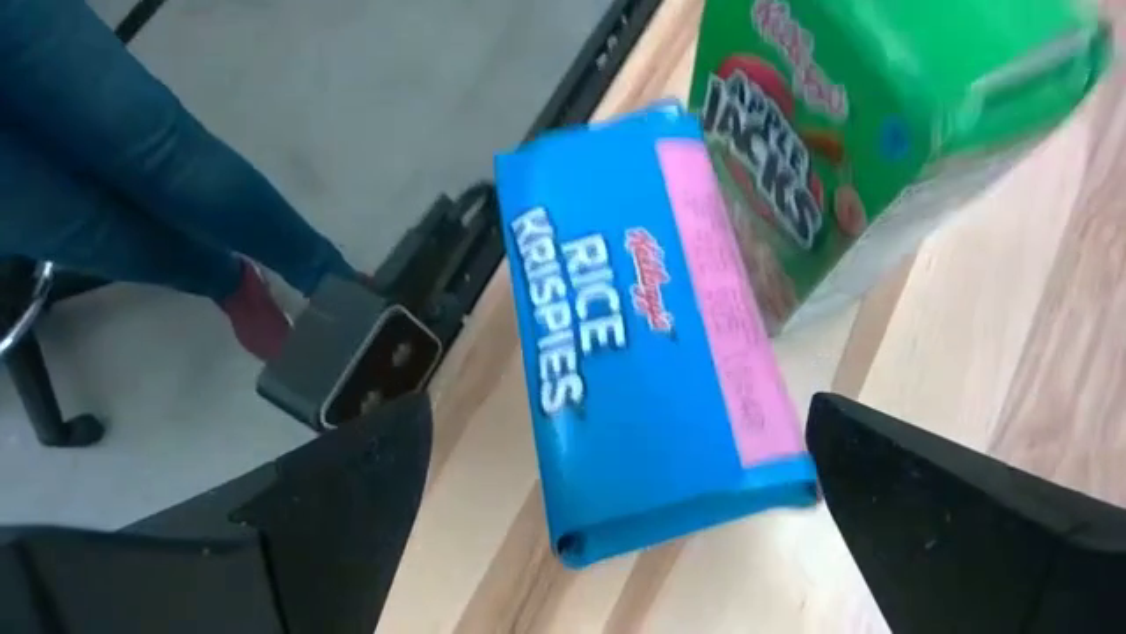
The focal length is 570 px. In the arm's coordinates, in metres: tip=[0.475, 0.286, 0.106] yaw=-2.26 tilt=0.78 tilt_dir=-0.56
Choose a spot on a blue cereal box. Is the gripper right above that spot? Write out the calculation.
Blue cereal box: pixel (651, 335)
Going straight down, the gripper lands at: (621, 416)
Offset right in the picture: about 0.006 m
Offset up in the picture: about 0.006 m
Picture right, in the arm's axes = (cos(yaw), sin(yaw)) = (cos(-2.26), sin(-2.26)) = (-0.636, -0.772)
Picture up, in the arm's axes = (-sin(yaw), cos(yaw)) = (0.772, -0.636)
Move = offset right * picture right + offset up * picture up = 0.006 * (-0.636, -0.772) + 0.006 * (0.772, -0.636) = (0.001, -0.008) m
New position = tip + move = (0.475, 0.286) + (0.001, -0.008) = (0.476, 0.278) m
Length of the move = sqrt(0.001^2 + (-0.008)^2) = 0.008 m
Lined up (within 0.02 m)? 0.008 < 0.02, so yes
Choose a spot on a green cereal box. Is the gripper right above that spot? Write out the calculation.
Green cereal box: pixel (864, 143)
Going straight down, the gripper lands at: (621, 416)
Offset right in the picture: about 0.050 m
Offset up in the picture: about 0.052 m
Picture right, in the arm's axes = (cos(yaw), sin(yaw)) = (cos(-2.26), sin(-2.26)) = (-0.636, -0.772)
Picture up, in the arm's axes = (-sin(yaw), cos(yaw)) = (0.772, -0.636)
Move = offset right * picture right + offset up * picture up = 0.050 * (-0.636, -0.772) + 0.052 * (0.772, -0.636) = (0.008, -0.072) m
New position = tip + move = (0.475, 0.286) + (0.008, -0.072) = (0.483, 0.214) m
Length of the move = sqrt(0.008^2 + (-0.072)^2) = 0.072 m
Lined up (within 0.02 m)? 0.072 >= 0.02, so no
